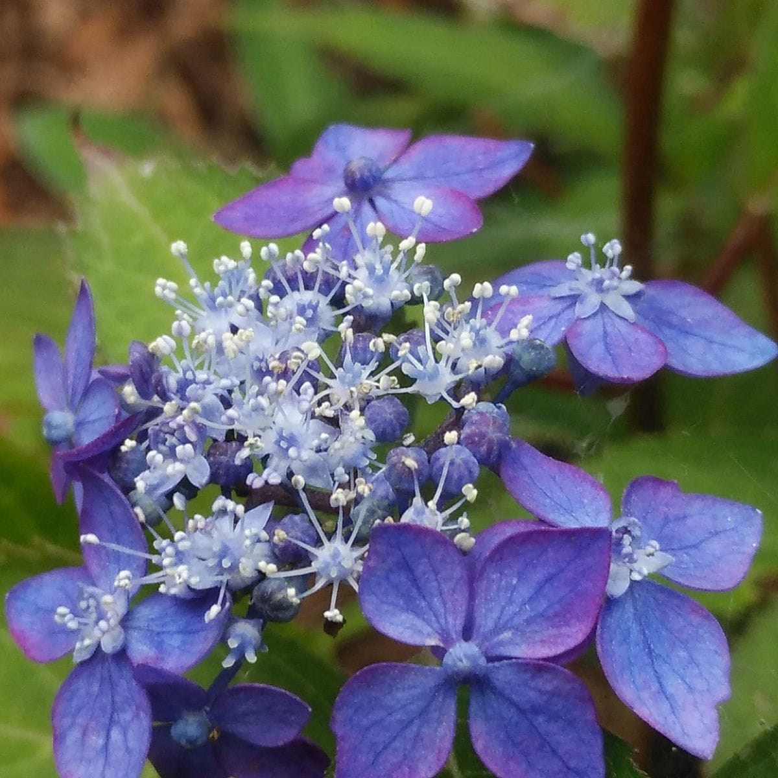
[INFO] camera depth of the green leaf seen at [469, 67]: 22.5 cm.
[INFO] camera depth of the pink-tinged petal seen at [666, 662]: 11.1 cm.
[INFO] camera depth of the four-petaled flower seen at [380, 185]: 13.7 cm.
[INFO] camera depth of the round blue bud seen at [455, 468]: 11.4 cm.
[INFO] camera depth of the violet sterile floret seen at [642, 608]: 11.3 cm.
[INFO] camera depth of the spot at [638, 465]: 13.9 cm.
